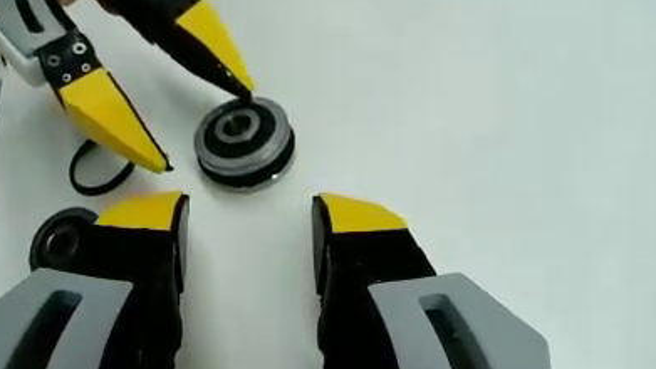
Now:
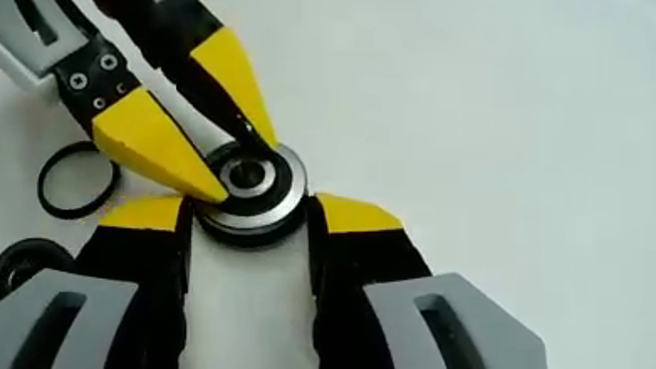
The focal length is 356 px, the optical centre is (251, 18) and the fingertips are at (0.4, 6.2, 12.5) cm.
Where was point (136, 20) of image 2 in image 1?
[132, 9]
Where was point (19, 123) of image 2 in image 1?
[45, 128]
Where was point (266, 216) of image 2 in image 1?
[255, 156]
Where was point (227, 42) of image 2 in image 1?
[205, 11]
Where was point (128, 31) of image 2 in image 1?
[129, 20]
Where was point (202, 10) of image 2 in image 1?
out of view
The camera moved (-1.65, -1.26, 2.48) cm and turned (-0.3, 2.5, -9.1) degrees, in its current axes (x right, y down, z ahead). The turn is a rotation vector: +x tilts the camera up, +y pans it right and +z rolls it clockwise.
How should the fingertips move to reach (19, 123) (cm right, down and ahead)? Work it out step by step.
Same point in image 1: (45, 128)
Lens distortion: too large to triangulate
Estimated depth ~ 17.5 cm
Right of the camera ~ -14.0 cm
Down from the camera ~ 6.3 cm
From the fingertips = (right, down, depth) - fingertips = (-14.0, 6.3, 17.5) - (0.4, 6.2, 12.5) = (-14.4, 0.1, 5.0) cm
Between the fingers? no
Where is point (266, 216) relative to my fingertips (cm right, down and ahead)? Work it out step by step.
Same point in image 1: (255, 156)
Lens distortion: too large to triangulate
Estimated depth ~ 10.4 cm
Right of the camera ~ 0.5 cm
Down from the camera ~ 6.5 cm
From the fingertips = (right, down, depth) - fingertips = (0.5, 6.5, 10.4) - (0.4, 6.2, 12.5) = (0.1, 0.3, -2.1) cm
Between the fingers? yes
